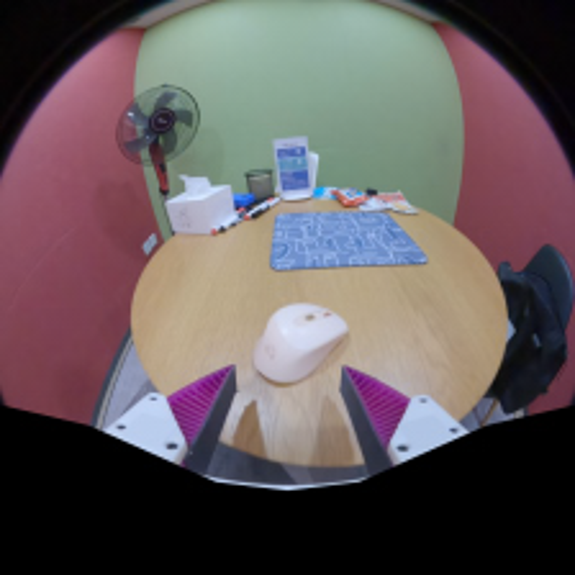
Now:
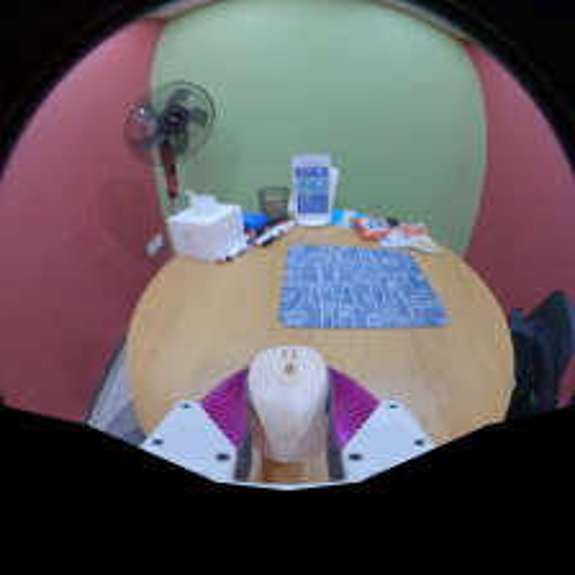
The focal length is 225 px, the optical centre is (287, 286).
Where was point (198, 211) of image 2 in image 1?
[193, 192]
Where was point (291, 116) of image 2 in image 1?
[271, 110]
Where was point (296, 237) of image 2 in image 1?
[282, 209]
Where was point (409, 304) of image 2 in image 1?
[388, 248]
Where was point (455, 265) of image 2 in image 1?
[433, 222]
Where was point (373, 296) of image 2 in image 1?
[353, 244]
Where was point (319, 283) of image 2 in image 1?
[304, 238]
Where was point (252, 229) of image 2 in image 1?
[242, 206]
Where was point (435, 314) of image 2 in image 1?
[414, 255]
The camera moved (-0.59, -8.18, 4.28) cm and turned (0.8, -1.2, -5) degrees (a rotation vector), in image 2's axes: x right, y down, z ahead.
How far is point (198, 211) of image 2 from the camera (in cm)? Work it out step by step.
Same point in image 1: (193, 192)
Lens distortion: too large to triangulate
Estimated depth ~ 44.8 cm
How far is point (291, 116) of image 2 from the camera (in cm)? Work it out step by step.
Same point in image 1: (271, 110)
Lens distortion: too large to triangulate
Estimated depth ~ 102.2 cm
